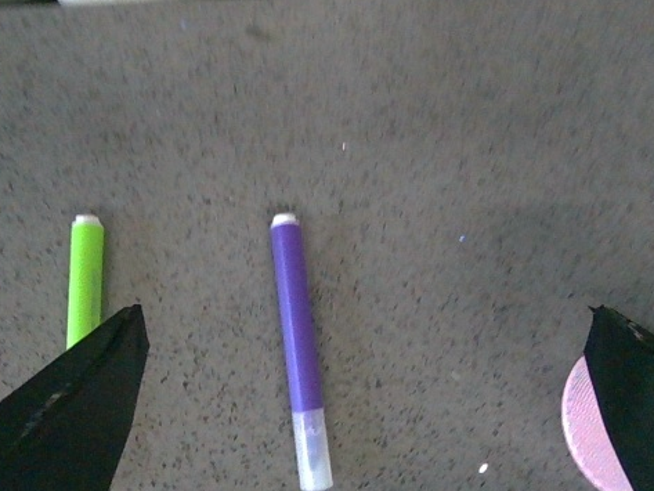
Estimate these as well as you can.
[INFO] fingertip distance (the green marker): 8.5 inches
[INFO] offset to the purple pen, gripper frame: left 0.5 inches; down 5.2 inches; forward 4.5 inches
